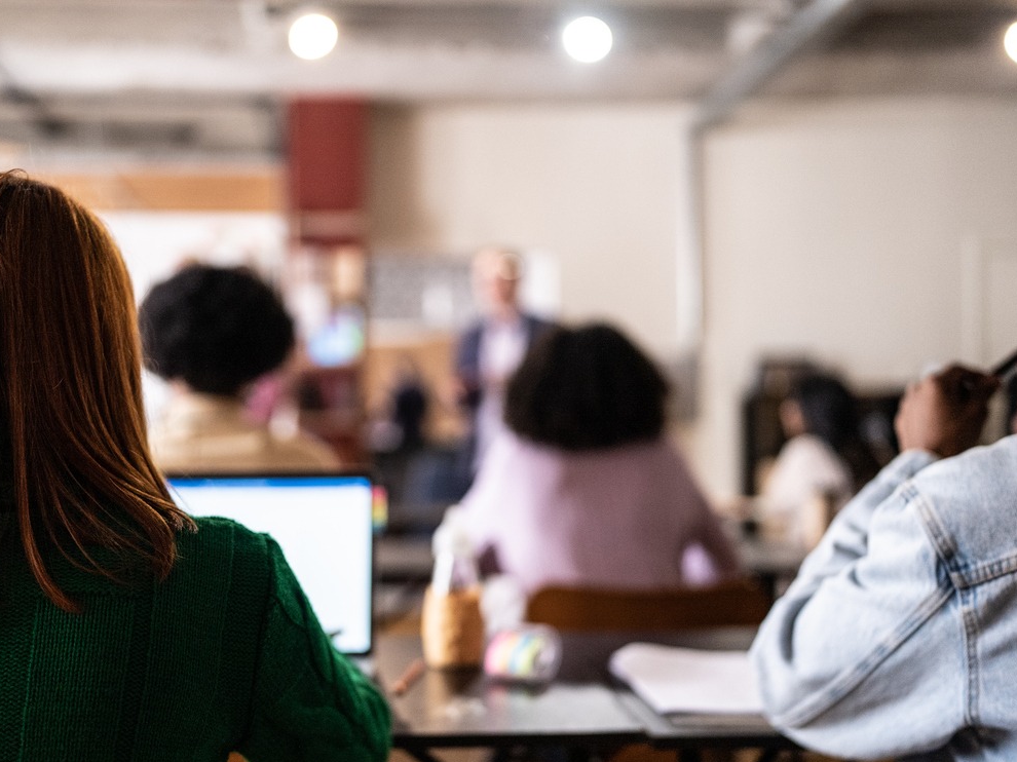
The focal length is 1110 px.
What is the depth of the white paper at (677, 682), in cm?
167.3
